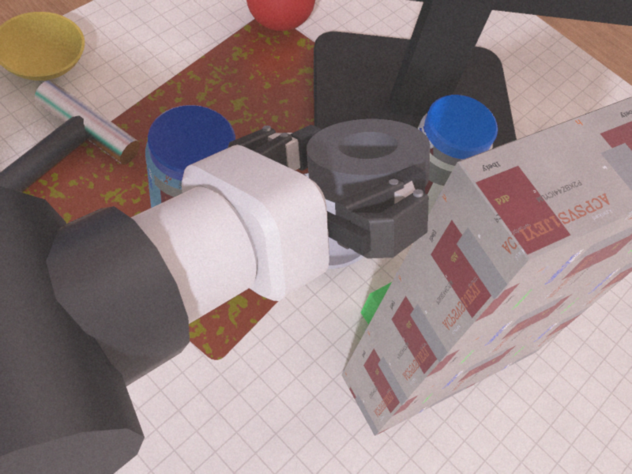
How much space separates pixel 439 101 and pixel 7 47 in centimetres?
44.2

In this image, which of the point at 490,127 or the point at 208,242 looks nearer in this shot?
the point at 208,242

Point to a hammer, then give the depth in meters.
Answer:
[66,137], 0.640 meters

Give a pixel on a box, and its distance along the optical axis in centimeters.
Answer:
(501, 265), 32.2 centimeters

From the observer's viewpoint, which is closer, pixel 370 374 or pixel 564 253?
pixel 564 253

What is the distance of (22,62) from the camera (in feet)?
2.31

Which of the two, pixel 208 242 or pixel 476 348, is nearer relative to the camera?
pixel 208 242

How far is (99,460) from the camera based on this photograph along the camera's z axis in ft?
0.83

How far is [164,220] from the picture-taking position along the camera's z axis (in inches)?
11.30

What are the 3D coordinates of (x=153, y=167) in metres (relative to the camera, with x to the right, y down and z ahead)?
(-0.130, -0.056, 0.552)

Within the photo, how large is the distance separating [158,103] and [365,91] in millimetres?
219

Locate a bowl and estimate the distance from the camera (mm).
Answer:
(40,45), 718 mm

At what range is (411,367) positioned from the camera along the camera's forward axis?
1.489ft

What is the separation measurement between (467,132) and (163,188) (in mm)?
251

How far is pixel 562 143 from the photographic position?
0.34 meters

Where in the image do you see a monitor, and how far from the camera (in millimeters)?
(431,62), 667 millimeters

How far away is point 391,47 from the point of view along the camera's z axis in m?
0.78

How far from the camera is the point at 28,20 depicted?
709 mm

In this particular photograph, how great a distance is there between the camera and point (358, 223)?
31.2cm

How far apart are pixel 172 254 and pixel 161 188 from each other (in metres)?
0.29

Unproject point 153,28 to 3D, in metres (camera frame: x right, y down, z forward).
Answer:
(-0.179, -0.230, 0.758)
